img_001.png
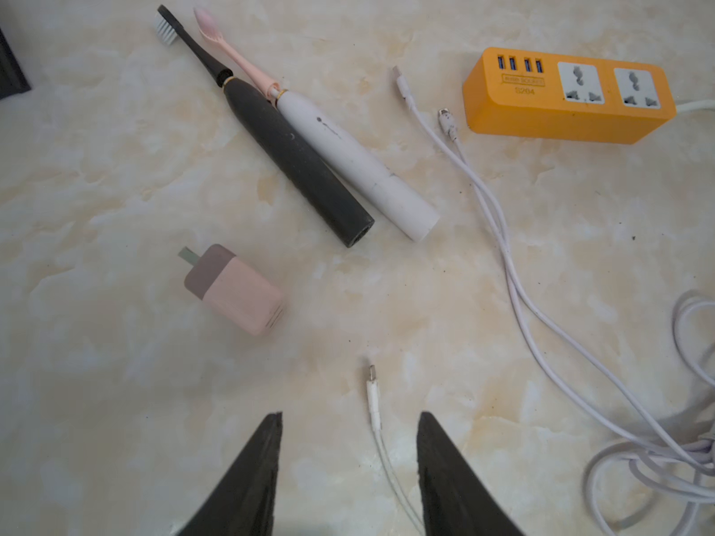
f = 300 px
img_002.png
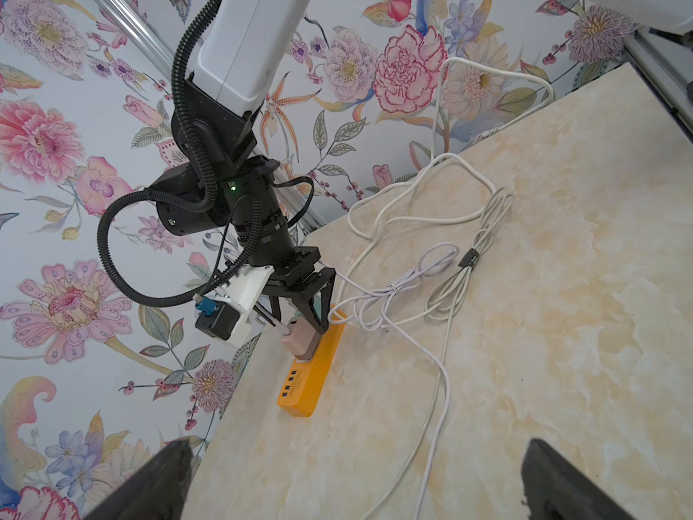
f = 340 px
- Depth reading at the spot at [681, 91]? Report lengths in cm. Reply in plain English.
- Relative to the camera, the spot at [681, 91] sits at a depth of 38.4 cm.
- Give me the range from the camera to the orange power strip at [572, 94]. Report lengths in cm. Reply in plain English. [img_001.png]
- The camera's distance to the orange power strip at [572, 94] comes out to 23.0 cm.
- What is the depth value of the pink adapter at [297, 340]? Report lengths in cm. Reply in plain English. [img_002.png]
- The pink adapter at [297, 340] sits 46.5 cm from the camera.
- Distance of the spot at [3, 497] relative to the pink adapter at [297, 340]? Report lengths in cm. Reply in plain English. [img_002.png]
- From the pink adapter at [297, 340] to the spot at [3, 497] it is 39.2 cm.
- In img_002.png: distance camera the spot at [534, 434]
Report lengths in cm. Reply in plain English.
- Judging by eye, the spot at [534, 434] is 26.8 cm from the camera.
